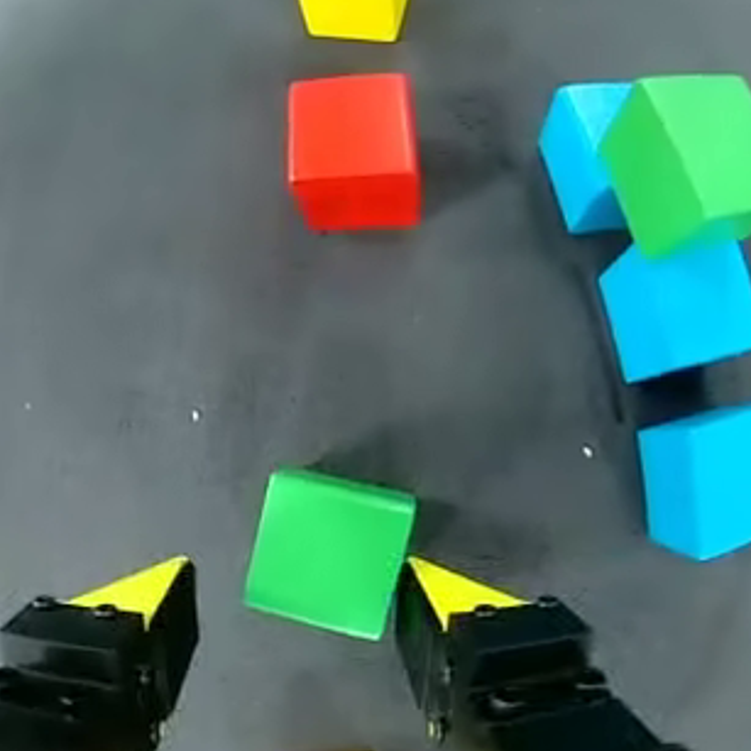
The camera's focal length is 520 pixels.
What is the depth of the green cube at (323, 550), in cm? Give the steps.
Actual size ≈ 2.9 cm
Endpoints: (258, 534), (398, 569)
Apparent size = √((398 - 258)² + (569 - 534)²) = 144 px
Depth = focal length · actual size / apparent size = 520 · 2.9 / 144 = 10.5 cm
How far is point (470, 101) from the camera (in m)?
0.14
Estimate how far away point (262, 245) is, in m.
0.14
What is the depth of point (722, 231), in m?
0.08
